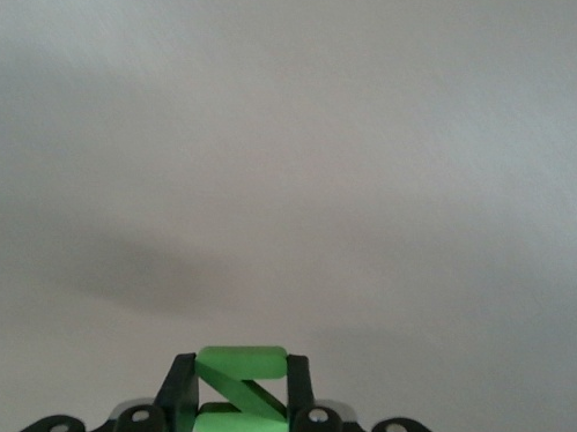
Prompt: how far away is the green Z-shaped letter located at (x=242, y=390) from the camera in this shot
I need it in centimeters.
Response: 14.5

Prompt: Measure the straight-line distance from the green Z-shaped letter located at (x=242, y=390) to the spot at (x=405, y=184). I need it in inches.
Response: 5.4

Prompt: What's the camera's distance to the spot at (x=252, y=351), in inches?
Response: 5.9

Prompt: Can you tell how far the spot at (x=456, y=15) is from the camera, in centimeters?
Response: 21.8

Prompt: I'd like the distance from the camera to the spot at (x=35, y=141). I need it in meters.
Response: 0.228

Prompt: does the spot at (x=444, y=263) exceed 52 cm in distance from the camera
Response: no

